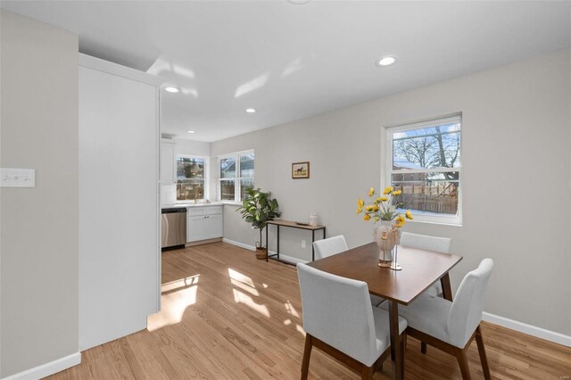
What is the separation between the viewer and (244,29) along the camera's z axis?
1.83m

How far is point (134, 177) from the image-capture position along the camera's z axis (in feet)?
7.34

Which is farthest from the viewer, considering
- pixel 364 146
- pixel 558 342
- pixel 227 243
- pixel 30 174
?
pixel 227 243

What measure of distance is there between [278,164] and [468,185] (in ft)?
9.57

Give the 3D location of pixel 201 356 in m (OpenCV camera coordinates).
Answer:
(-0.65, 1.28, 1.98)

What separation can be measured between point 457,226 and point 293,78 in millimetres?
2280

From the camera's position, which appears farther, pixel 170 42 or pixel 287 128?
pixel 287 128

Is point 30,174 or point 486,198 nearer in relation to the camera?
point 30,174

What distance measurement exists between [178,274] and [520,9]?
14.6ft

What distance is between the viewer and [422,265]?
186 cm

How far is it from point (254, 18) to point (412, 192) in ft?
8.27

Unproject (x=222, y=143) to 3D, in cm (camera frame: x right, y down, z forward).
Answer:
(-148, -110, 603)

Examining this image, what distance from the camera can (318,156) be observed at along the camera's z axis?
400 centimetres

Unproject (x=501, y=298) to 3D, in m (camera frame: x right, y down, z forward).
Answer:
(2.03, 1.02, 2.40)

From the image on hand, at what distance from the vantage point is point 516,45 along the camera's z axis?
2.03 metres

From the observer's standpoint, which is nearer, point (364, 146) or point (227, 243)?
point (364, 146)

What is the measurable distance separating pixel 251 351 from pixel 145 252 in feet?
4.11

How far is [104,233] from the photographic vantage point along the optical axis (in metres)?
2.08

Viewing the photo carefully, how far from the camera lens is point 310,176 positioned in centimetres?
412

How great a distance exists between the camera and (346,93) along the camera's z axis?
3.05 metres

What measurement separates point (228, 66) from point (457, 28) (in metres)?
1.84

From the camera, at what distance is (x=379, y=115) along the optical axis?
3.22m

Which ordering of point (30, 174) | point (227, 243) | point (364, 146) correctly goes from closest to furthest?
1. point (30, 174)
2. point (364, 146)
3. point (227, 243)
